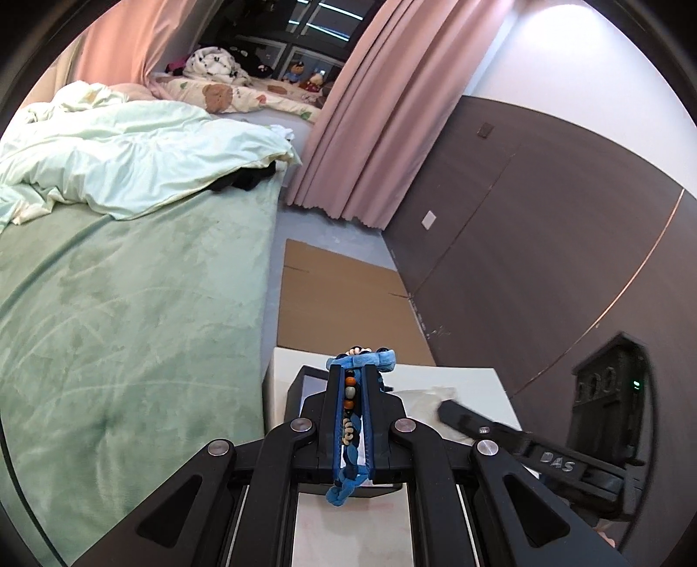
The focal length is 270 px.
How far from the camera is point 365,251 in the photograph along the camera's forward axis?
162.4 centimetres

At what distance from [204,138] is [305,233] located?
0.94m

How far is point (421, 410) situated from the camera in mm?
355

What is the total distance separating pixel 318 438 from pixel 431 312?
123.5 cm

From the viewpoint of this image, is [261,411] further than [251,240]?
No

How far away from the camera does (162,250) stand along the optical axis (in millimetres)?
344

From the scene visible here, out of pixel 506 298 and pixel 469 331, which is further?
pixel 469 331

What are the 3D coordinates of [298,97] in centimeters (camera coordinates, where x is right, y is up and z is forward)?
(-42.3, 166.7, 167.1)

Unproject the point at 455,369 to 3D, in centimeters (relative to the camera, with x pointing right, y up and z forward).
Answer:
(19.1, -11.9, 45.1)

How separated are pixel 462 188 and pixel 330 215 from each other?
83.5 cm

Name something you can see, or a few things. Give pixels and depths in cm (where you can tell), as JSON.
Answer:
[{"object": "green bed", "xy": [131, 305], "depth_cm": 25.5}, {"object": "blue braided bracelet", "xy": [351, 419]}, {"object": "white table", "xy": [471, 384], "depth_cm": 43.6}]

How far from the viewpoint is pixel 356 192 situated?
1.56 m

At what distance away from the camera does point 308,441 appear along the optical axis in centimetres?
7.6

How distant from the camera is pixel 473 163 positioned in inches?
44.31

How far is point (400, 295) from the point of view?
1420mm

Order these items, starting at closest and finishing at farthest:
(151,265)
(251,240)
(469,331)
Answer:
(151,265) → (251,240) → (469,331)

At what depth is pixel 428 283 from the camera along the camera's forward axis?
51.69 inches

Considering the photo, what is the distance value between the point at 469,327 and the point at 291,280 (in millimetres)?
774
